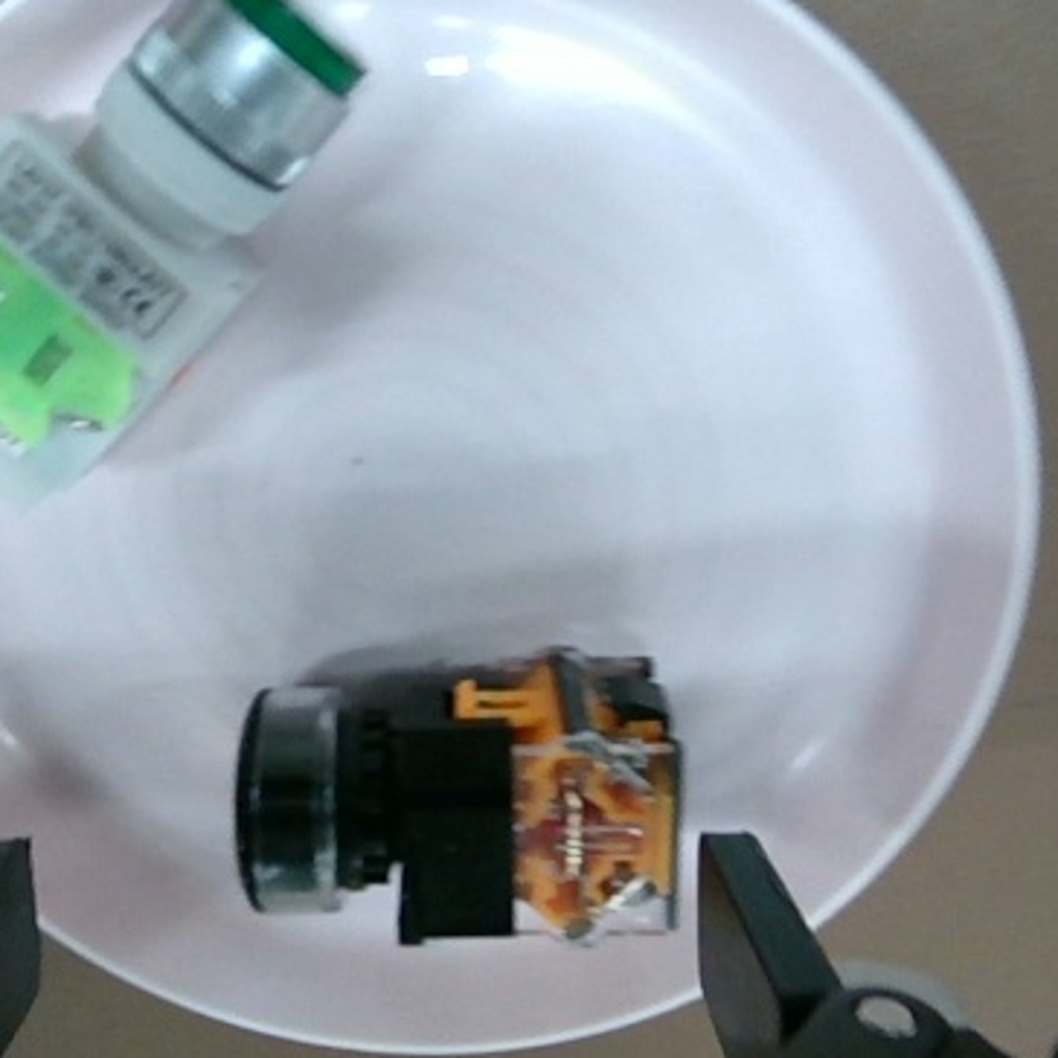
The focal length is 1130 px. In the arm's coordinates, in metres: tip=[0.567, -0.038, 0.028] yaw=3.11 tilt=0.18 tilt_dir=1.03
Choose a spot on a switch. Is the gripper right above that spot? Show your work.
Switch: at (463, 806)
Spot straight below the gripper: (372, 823)
Gap right in the image ≈ 0.014 m
Gap up in the image ≈ 0.003 m
Image right, in the arm's axes = (cos(yaw), sin(yaw)) = (cos(3.11), sin(3.11)) = (-1.000, 0.032)
Image up, in the arm's axes = (-sin(yaw), cos(yaw)) = (-0.032, -1.000)
Move = gap right × image right + gap up × image up = 0.014 × (-1.000, 0.032) + 0.003 × (-0.032, -1.000) = (-0.014, -0.003) m
Target = tip + move = (0.567, -0.038) + (-0.014, -0.003) = (0.553, -0.041) m
Distance to move = √((-0.014)² + (-0.003)²) = 0.014 m
Lined up (within 0.02 m)? 0.014 < 0.02, so yes
